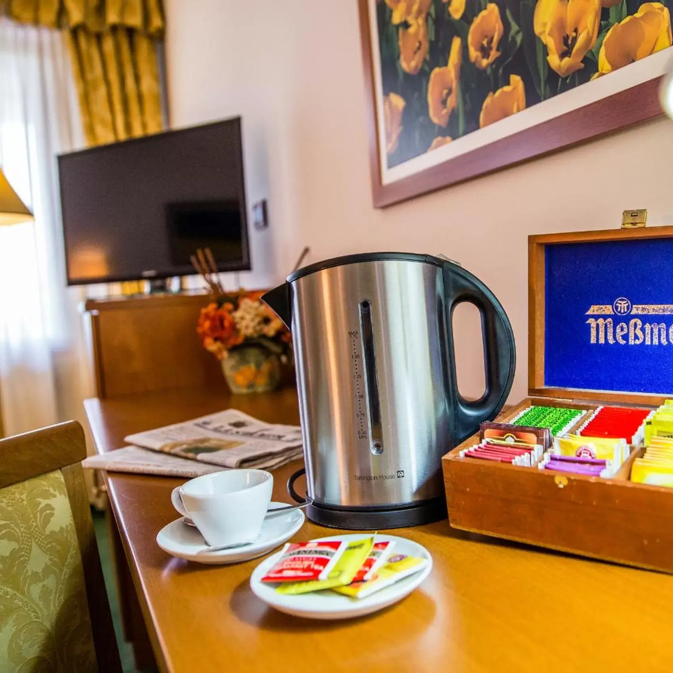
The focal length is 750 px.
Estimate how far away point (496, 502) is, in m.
0.627
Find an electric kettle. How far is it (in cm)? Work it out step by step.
Pixel: (385, 381)
Edges: (373, 529), (395, 252)
Apparent size = sqrt((395 - 373)**2 + (529 - 252)**2) = 278 px
Real size ~ 25.6 cm
Depth = focal length * real size / apparent size = 750 * 25.6 / 278 = 69.1 cm
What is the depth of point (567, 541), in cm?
59.6
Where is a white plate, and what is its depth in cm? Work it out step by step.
Pixel: (338, 599)
Edges: (259, 597), (432, 567)
Apparent size = sqrt((432 - 259)**2 + (597 - 567)**2) = 176 px
Real size ~ 12.6 cm
Depth = focal length * real size / apparent size = 750 * 12.6 / 176 = 53.7 cm
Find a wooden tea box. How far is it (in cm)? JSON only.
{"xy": [636, 361], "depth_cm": 75.9}
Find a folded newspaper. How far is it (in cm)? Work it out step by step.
Pixel: (225, 441)
Edges: (126, 437), (300, 443)
Apparent size = sqrt((300 - 126)**2 + (443 - 437)**2) = 174 px
Real size ~ 24.1 cm
Depth = focal length * real size / apparent size = 750 * 24.1 / 174 = 103.9 cm
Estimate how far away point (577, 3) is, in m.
0.823
